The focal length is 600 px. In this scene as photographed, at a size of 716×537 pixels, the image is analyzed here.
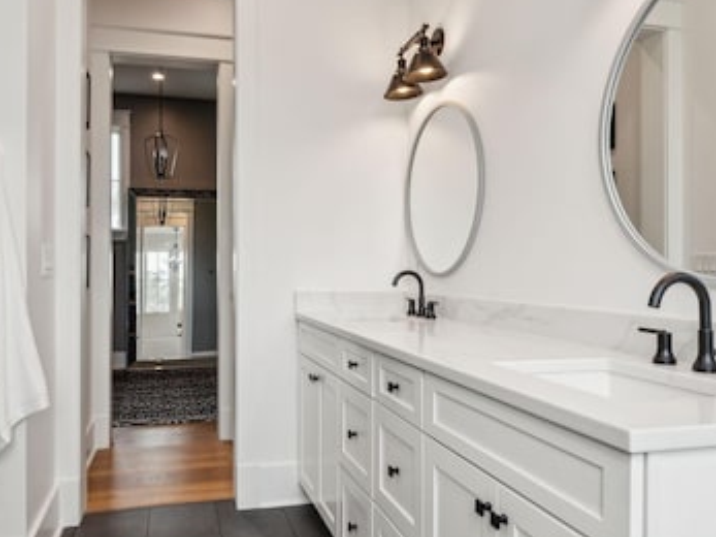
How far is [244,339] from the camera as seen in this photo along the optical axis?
2852 mm

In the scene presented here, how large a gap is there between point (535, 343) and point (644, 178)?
0.58 m

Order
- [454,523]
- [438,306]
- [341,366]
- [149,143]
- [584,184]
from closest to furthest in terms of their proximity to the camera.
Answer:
1. [454,523]
2. [584,184]
3. [341,366]
4. [438,306]
5. [149,143]

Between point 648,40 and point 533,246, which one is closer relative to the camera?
point 648,40

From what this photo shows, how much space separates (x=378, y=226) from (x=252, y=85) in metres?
0.93

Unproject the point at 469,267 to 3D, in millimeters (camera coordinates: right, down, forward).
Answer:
(461, -8, 2530)

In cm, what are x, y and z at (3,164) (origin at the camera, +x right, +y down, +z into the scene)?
(-120, -35, 196)

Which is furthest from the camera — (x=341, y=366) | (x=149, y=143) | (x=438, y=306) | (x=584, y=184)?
(x=149, y=143)

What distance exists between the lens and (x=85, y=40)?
2757 millimetres

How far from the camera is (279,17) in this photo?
2.90 m

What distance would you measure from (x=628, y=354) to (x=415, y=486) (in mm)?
674

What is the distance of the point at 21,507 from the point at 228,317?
1797 millimetres

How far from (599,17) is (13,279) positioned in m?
2.03

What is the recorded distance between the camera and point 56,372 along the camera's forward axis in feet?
8.50

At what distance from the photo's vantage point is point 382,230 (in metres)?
3.10

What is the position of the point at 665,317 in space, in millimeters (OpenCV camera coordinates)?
(774, 120, 1556)

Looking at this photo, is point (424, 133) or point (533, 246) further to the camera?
point (424, 133)

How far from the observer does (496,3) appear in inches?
92.5

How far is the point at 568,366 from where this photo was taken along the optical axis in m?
1.58

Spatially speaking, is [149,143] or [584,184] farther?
[149,143]

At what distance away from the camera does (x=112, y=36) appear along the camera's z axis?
3.48m

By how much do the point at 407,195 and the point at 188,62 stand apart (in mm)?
1712

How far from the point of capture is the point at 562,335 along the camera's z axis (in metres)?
1.93
